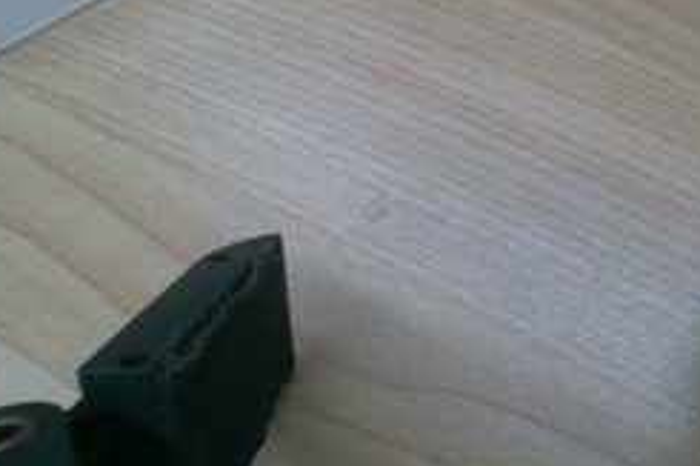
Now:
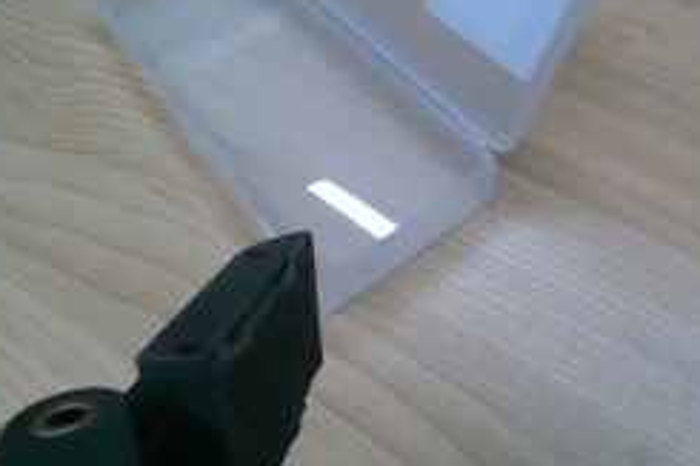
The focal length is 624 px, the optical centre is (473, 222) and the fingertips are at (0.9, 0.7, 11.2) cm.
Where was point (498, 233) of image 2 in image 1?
out of view
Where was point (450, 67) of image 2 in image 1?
out of view
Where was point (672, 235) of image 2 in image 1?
out of view
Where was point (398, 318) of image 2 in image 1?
[62, 72]
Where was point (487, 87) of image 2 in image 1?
out of view
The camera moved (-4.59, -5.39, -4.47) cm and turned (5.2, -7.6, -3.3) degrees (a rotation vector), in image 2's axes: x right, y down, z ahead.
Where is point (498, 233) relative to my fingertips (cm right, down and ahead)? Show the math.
Match in image 1: out of view, so can't triangulate
Estimated depth ~ 20.7 cm
Right of the camera = (x - centre x) * depth / focal length = (498 - 473) * 20.7 / 624 = 0.8 cm
Down from the camera = (y - centre y) * depth / focal length = (233 - 222) * 20.7 / 624 = 0.4 cm
From the fingertips = (right, down, depth) - fingertips = (0.8, 0.4, 20.7) - (0.9, 0.7, 11.2) = (-0.1, -0.3, 9.5) cm
Would the fingertips close on that exact spot? no
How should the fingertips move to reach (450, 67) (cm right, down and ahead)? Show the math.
Match in image 1: out of view, so can't triangulate
Estimated depth ~ 22.0 cm
Right of the camera = (x - centre x) * depth / focal length = (450 - 473) * 22.0 / 624 = -0.8 cm
Down from the camera = (y - centre y) * depth / focal length = (67 - 222) * 22.0 / 624 = -5.5 cm
From the fingertips = (right, down, depth) - fingertips = (-0.8, -5.5, 22.0) - (0.9, 0.7, 11.2) = (-1.7, -6.2, 10.8) cm
Would the fingertips close on that exact spot? no
